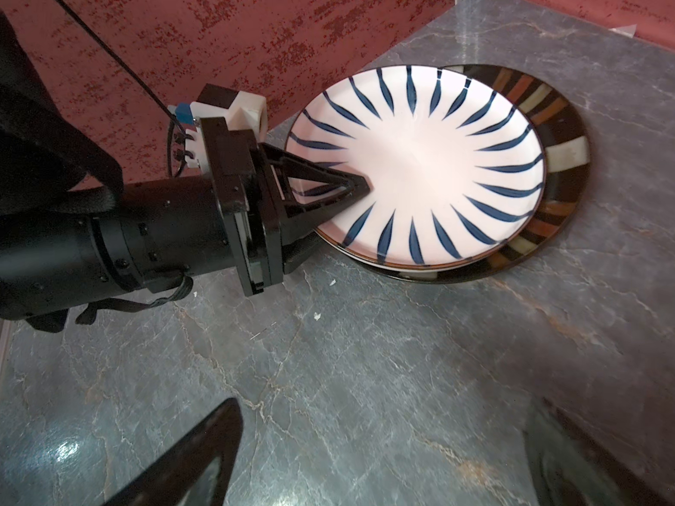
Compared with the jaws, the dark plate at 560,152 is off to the right.
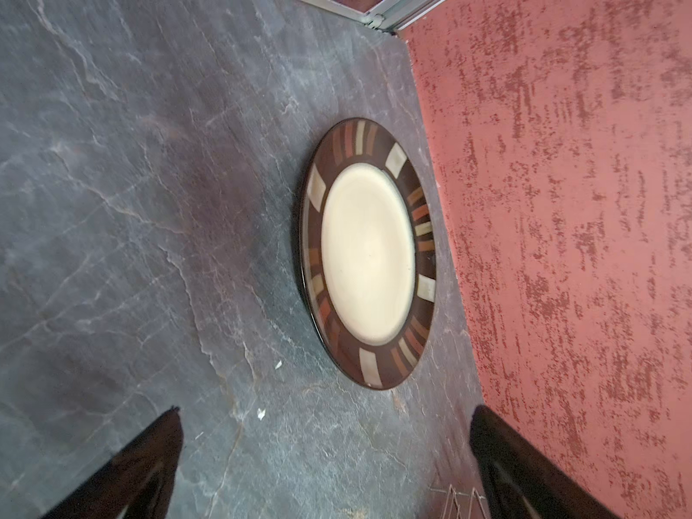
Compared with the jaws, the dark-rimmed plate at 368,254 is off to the right.
